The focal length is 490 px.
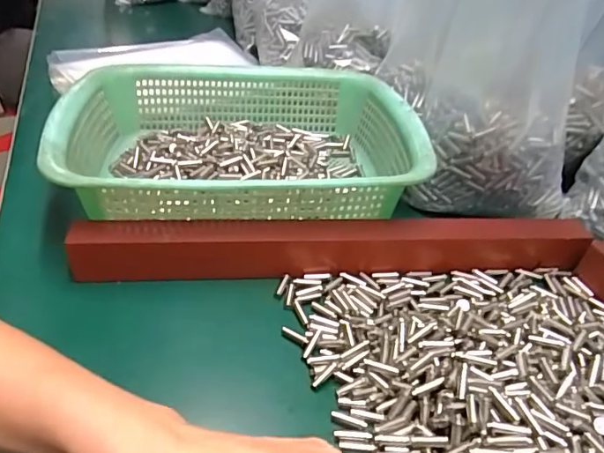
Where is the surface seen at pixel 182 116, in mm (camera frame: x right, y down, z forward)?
(-128, -117, 522)

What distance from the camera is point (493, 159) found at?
1.299 feet

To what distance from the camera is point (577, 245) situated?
392mm

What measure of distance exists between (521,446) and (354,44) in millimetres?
449

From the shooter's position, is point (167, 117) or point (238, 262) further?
point (167, 117)

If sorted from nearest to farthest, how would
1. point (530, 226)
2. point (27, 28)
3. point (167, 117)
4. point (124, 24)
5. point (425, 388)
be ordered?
1. point (425, 388)
2. point (530, 226)
3. point (167, 117)
4. point (124, 24)
5. point (27, 28)

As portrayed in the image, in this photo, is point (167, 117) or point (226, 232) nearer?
point (226, 232)

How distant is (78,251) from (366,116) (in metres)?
0.31

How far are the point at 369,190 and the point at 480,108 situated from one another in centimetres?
14.2

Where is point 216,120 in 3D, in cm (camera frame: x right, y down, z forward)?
(-9.2, -11.4, 52.8)

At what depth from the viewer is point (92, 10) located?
0.89 meters

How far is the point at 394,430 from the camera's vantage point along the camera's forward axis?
27.9 cm

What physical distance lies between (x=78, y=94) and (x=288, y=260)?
0.24 meters

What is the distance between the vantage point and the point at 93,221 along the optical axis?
0.35 meters

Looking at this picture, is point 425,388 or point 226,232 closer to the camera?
point 425,388

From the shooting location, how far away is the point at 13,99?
1.18 metres

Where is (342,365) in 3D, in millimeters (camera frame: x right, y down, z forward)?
(26, 88, 311)

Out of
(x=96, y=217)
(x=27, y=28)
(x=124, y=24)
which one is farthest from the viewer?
(x=27, y=28)

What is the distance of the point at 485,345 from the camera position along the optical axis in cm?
30.4

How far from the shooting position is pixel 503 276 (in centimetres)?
39.5

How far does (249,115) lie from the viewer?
0.53 meters

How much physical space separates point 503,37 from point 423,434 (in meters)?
0.37

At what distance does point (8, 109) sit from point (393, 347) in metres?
1.23
